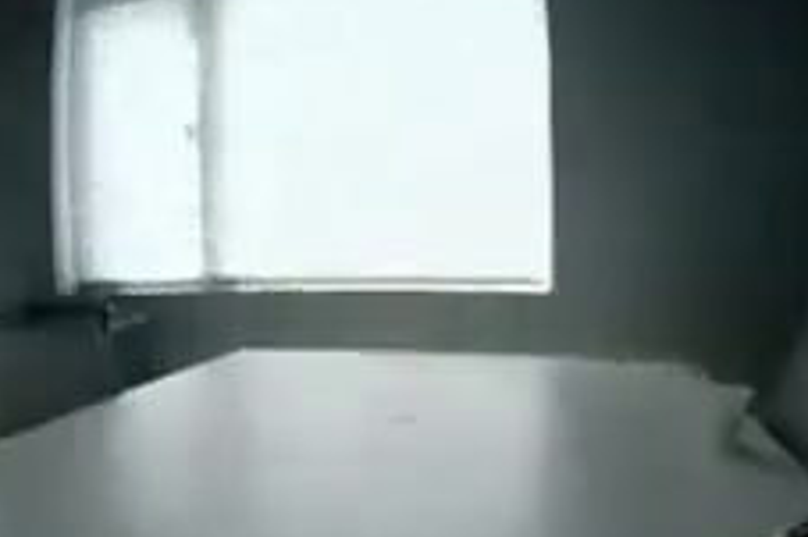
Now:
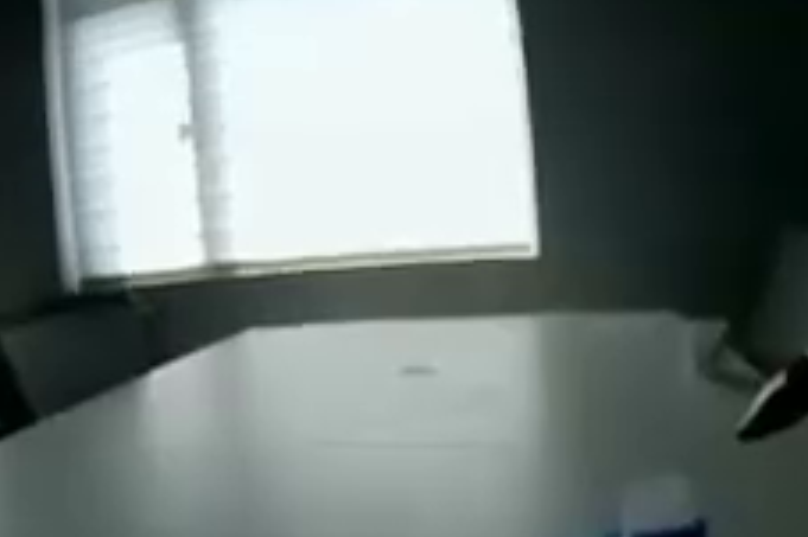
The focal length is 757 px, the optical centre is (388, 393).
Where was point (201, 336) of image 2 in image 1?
[187, 354]
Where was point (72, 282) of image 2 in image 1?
[67, 284]
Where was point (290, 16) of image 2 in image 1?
[307, 20]
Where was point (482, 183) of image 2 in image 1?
[498, 211]
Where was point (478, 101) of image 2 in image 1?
[499, 122]
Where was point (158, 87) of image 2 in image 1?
[168, 84]
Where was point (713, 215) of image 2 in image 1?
[739, 260]
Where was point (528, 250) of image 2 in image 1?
[541, 285]
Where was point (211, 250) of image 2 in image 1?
[210, 262]
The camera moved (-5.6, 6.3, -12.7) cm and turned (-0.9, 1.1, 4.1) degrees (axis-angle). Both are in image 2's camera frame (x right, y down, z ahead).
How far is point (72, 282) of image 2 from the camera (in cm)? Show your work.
Same point in image 1: (67, 284)
Lens distortion: too large to triangulate
Depth by eye ~ 274.3 cm
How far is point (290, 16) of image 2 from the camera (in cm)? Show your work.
Same point in image 1: (307, 20)
Lens distortion: too large to triangulate
Depth by eye ~ 234.9 cm
